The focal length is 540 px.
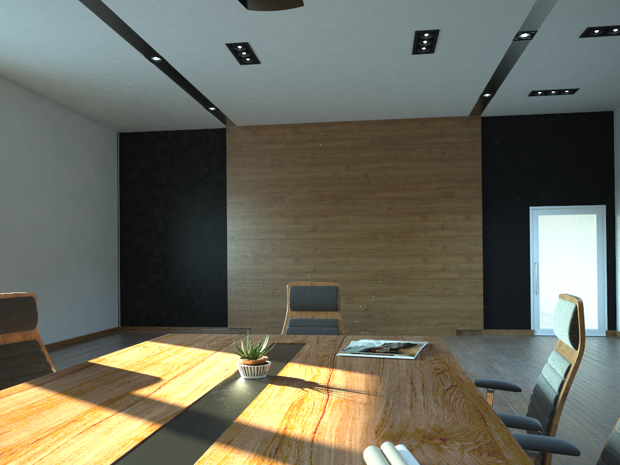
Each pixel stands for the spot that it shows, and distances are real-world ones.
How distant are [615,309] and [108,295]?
868 cm

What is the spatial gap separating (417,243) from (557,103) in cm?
308

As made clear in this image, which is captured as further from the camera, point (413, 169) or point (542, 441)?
point (413, 169)

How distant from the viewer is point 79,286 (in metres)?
8.72

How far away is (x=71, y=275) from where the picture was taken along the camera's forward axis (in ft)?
27.9

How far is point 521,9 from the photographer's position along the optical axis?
524 centimetres

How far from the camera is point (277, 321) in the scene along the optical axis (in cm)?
948

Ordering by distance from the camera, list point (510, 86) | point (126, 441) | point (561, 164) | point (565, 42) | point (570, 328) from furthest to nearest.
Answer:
point (561, 164) → point (510, 86) → point (565, 42) → point (570, 328) → point (126, 441)

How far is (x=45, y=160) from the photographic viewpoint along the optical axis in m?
7.87

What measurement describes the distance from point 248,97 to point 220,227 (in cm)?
267

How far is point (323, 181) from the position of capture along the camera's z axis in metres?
9.39

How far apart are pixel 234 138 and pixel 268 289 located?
2780 millimetres

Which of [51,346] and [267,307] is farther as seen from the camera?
[267,307]

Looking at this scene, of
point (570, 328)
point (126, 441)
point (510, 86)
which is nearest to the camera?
point (126, 441)

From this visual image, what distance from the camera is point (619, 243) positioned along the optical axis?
8672mm

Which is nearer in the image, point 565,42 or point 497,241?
point 565,42

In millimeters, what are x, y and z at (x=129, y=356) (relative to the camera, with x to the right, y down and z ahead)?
(-928, 508, 2753)

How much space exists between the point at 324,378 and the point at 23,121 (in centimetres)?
700

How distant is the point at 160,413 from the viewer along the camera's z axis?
1698 millimetres

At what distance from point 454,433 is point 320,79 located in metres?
6.37

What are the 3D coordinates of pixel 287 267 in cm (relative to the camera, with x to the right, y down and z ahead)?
(-39, 18, 946)

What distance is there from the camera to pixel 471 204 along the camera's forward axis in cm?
904

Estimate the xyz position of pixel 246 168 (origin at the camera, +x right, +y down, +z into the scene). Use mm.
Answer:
(-1130, -1594, 9576)
